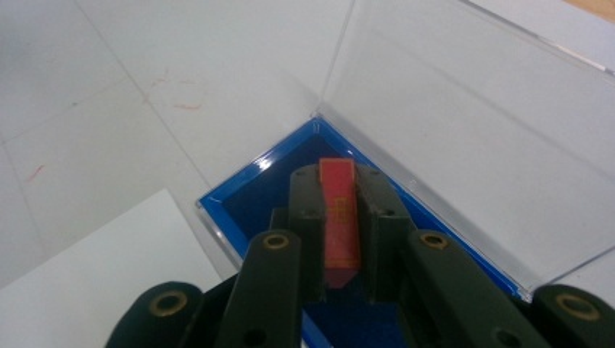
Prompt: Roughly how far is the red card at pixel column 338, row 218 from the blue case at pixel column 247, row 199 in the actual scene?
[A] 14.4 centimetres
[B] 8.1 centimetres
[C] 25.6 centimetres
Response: [B] 8.1 centimetres

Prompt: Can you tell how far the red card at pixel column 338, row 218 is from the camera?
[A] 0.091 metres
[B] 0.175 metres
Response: [A] 0.091 metres

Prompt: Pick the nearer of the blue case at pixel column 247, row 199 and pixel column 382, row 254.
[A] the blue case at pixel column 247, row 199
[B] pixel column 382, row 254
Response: [B] pixel column 382, row 254

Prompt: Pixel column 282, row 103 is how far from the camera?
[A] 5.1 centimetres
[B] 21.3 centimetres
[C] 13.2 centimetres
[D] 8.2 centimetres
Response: [B] 21.3 centimetres

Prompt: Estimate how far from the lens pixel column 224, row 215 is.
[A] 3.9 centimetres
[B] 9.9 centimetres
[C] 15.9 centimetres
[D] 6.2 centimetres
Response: [C] 15.9 centimetres

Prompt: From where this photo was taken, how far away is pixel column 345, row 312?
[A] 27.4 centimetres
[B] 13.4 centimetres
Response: [B] 13.4 centimetres

